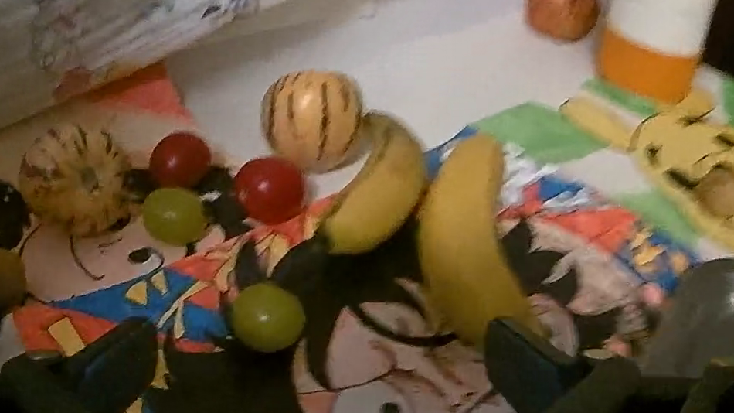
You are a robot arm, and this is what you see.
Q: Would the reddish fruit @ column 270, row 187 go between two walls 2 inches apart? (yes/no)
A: Yes
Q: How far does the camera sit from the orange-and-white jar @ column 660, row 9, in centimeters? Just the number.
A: 33.4
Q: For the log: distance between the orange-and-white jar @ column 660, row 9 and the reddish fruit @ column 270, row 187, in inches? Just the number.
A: 11.6
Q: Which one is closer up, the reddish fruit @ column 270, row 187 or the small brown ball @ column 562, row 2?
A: reddish fruit
